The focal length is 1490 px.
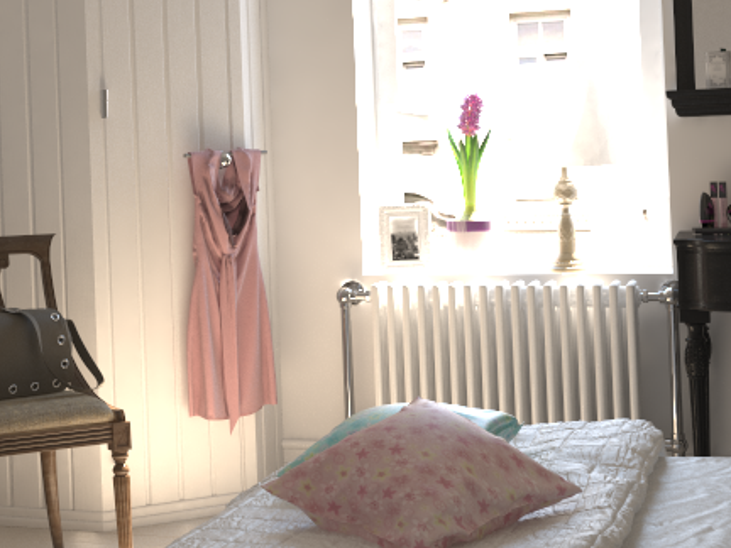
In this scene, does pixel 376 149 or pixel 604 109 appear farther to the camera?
pixel 376 149

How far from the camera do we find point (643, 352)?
15.4 ft

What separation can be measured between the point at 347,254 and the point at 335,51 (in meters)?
0.66

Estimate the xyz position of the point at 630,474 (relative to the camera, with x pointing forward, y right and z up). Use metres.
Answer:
(2.74, 0.46, -0.35)

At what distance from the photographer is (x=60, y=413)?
12.5ft

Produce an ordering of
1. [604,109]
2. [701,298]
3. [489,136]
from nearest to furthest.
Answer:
[701,298]
[604,109]
[489,136]

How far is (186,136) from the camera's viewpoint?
178 inches

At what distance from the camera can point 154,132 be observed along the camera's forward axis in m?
4.46

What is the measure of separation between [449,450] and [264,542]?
324 mm

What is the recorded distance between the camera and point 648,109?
4.84 meters

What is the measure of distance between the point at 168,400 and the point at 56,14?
3.98 feet

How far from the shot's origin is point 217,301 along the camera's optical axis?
4.54m

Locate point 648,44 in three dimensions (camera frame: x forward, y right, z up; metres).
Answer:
(4.82, 0.89, 0.73)

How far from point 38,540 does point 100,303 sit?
71cm

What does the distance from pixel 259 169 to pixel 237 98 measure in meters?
0.23

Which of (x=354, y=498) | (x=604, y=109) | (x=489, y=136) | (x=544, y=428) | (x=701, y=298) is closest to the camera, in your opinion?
(x=354, y=498)

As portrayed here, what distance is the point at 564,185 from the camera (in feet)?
15.6

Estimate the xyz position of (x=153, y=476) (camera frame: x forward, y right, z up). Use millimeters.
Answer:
(4532, -641, -607)

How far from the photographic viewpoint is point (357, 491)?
242 centimetres

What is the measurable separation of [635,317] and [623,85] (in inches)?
31.7

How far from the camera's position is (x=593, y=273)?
15.5ft

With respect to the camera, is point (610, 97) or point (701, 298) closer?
point (701, 298)

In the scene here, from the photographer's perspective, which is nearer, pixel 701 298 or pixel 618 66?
pixel 701 298
